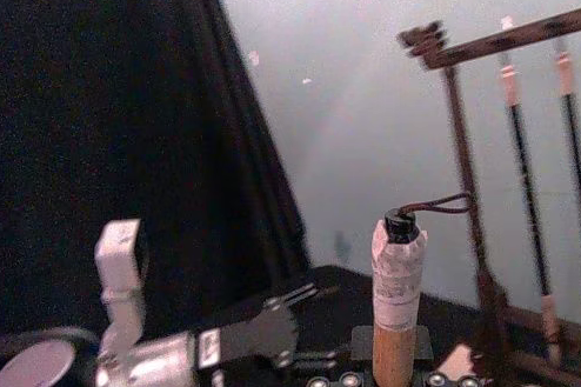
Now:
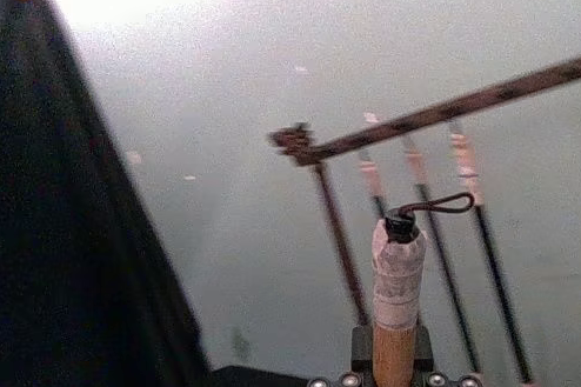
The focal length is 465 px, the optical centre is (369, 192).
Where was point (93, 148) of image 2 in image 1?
[217, 47]
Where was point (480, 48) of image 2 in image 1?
out of view
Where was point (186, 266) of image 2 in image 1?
[296, 168]
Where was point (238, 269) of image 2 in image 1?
[347, 175]
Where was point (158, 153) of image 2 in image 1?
[277, 54]
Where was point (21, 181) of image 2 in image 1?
[157, 74]
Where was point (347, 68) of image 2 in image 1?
out of view
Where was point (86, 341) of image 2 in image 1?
[208, 226]
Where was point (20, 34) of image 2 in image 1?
out of view
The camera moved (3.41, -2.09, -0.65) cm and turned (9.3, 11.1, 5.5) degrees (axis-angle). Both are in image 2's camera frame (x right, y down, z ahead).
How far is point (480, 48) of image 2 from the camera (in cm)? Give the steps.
In image 1: out of view, so can't triangulate
Depth ≈ 41.8 cm
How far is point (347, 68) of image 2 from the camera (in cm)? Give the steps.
In image 1: out of view, so can't triangulate
Depth ≈ 51.9 cm
